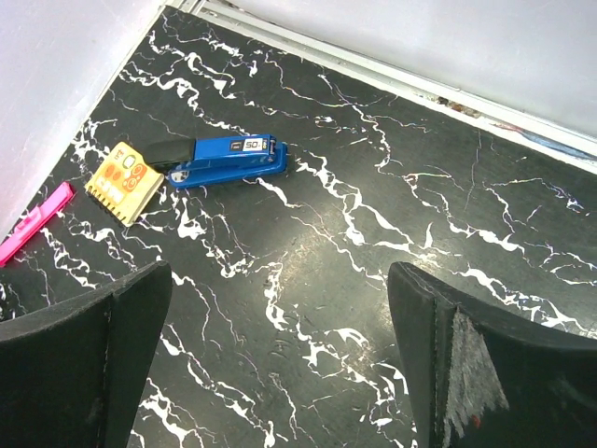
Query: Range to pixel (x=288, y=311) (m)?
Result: 0.344
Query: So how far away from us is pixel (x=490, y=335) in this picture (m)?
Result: 0.075
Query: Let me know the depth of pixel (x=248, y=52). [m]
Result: 0.457
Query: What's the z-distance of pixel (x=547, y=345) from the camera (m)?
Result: 0.062
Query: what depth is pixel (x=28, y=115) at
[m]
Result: 0.511
